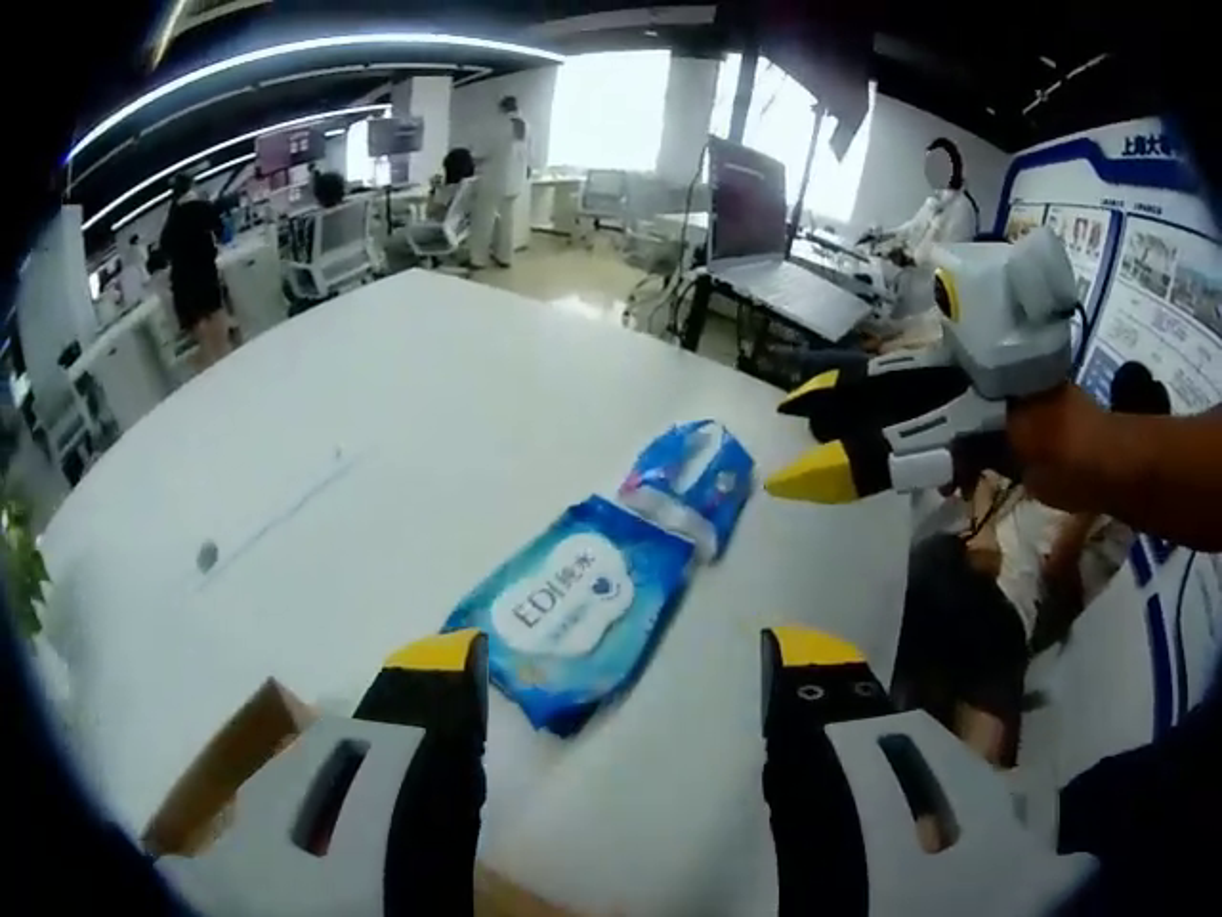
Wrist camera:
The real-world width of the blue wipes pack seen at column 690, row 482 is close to 4.0 inches.
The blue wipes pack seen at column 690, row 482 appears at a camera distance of 13.2 inches.
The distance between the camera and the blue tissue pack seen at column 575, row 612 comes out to 10.0 inches.
